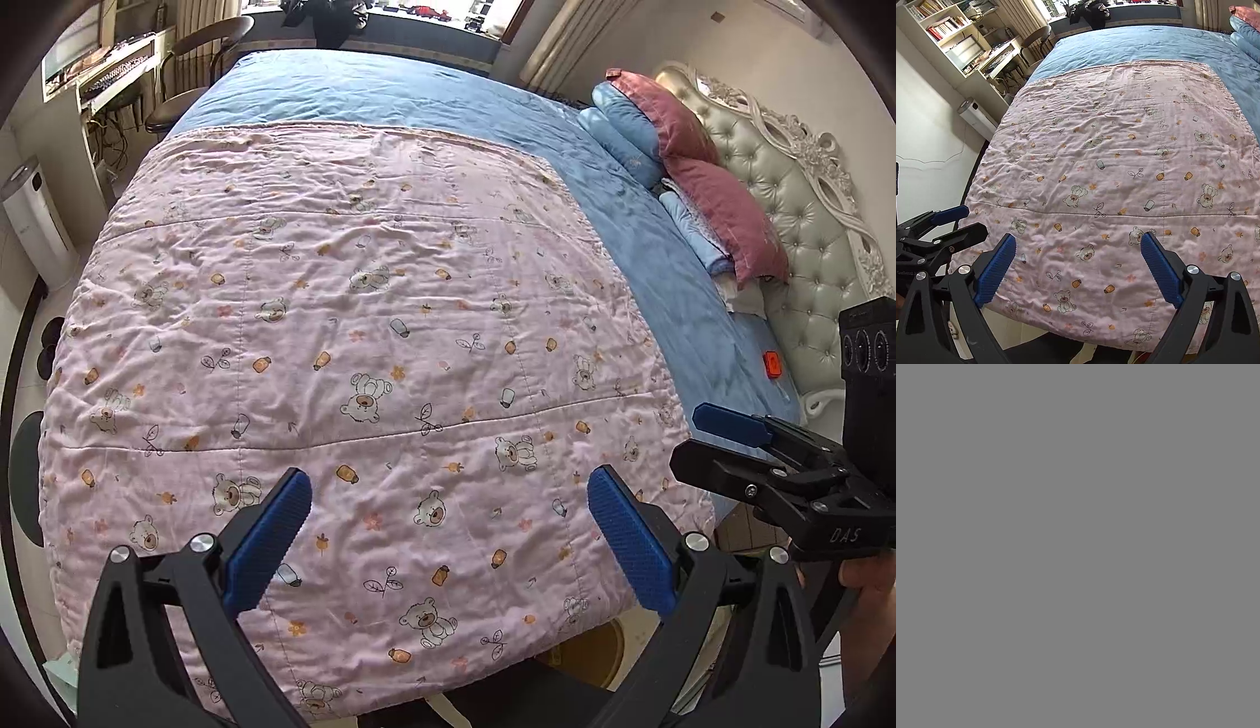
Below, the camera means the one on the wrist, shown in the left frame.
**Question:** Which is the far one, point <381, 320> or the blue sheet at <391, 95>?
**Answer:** blue sheet at <391, 95>

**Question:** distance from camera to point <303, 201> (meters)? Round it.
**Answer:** 0.47

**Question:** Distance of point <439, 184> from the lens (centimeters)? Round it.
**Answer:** 60

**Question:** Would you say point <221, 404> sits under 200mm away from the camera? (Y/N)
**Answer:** N

